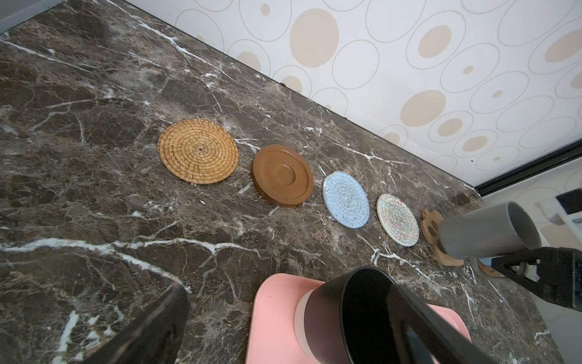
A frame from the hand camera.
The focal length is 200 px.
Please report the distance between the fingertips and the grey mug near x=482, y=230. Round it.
About 17 inches.

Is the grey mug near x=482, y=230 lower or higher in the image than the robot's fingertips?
Higher.

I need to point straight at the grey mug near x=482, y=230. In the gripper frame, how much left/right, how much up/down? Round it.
13 inches to the right, then 5 inches down.

